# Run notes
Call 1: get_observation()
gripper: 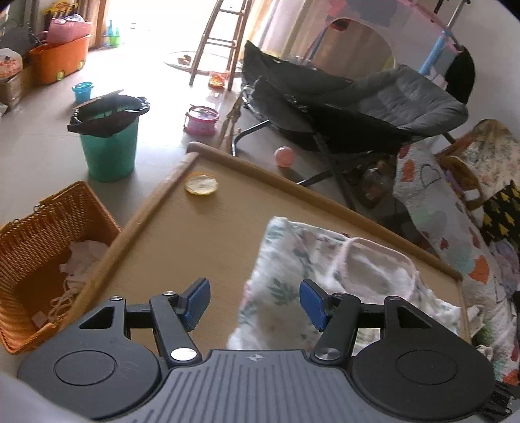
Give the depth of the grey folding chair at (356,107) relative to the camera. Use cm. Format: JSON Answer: {"estimate_cm": 87.0}
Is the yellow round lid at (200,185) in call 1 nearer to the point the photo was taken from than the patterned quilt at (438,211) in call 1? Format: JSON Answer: {"estimate": true}
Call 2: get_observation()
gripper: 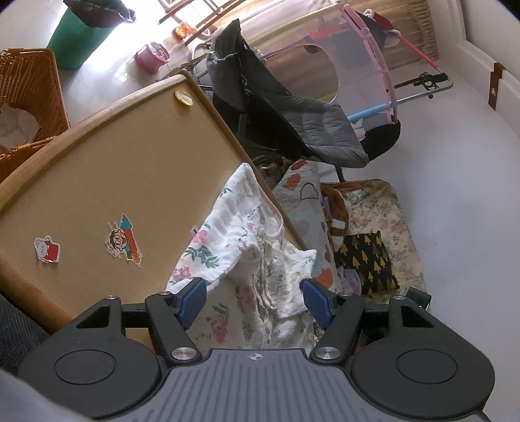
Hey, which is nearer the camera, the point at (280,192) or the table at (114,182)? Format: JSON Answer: {"estimate": "table at (114,182)"}
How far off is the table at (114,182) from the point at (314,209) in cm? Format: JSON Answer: {"estimate_cm": 104.3}
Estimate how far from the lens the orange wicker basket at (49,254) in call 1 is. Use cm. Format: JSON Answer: {"estimate_cm": 49.3}
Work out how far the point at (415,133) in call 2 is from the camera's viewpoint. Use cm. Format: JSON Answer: {"estimate_cm": 171.8}
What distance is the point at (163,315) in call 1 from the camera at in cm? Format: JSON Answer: {"estimate_cm": 7.8}
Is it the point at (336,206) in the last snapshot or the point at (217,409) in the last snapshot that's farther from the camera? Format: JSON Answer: {"estimate": "point at (336,206) in the last snapshot"}
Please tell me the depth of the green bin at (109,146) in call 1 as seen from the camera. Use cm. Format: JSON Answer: {"estimate_cm": 62.8}
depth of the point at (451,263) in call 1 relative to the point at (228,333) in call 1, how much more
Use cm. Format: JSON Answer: {"estimate_cm": 49.0}
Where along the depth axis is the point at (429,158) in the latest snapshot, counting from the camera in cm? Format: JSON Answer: {"estimate_cm": 161.8}
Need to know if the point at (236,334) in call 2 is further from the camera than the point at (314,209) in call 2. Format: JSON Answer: {"estimate": false}
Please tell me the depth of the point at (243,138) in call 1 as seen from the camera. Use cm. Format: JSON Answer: {"estimate_cm": 113.4}
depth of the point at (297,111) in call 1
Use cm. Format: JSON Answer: {"estimate_cm": 52.5}
